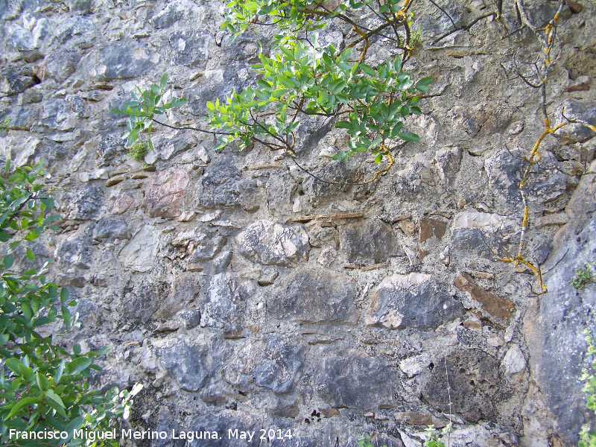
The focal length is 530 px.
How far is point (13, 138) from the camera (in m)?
2.329
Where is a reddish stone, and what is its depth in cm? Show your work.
Pixel: (166, 194)
Edges: (151, 216), (182, 169)
Apparent span = sqrt((182 - 151)^2 + (216 - 169)^2) = 56 px
True span ≈ 21.4 cm
Distance = focal length * true span / apparent span = 530 * 21.4 / 56 = 202.5 cm
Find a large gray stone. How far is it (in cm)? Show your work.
Pixel: (411, 303)
Edges: (369, 304), (460, 303)
Apparent span = sqrt((460 - 369)^2 + (304 - 303)^2) = 91 px
True span ≈ 28.2 cm
Distance = focal length * true span / apparent span = 530 * 28.2 / 91 = 164.2 cm
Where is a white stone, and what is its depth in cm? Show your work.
Pixel: (141, 249)
Edges: (130, 268), (154, 228)
Apparent span = sqrt((154 - 130)^2 + (268 - 228)^2) = 47 px
True span ≈ 17.7 cm
Distance = focal length * true span / apparent span = 530 * 17.7 / 47 = 199.6 cm
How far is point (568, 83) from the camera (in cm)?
165.1
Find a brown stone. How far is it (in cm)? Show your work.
Pixel: (485, 297)
Edges: (456, 278), (510, 314)
Apparent span = sqrt((510 - 456)^2 + (314 - 278)^2) = 65 px
True span ≈ 19.5 cm
Distance = focal length * true span / apparent span = 530 * 19.5 / 65 = 159.0 cm
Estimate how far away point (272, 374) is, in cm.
170.0
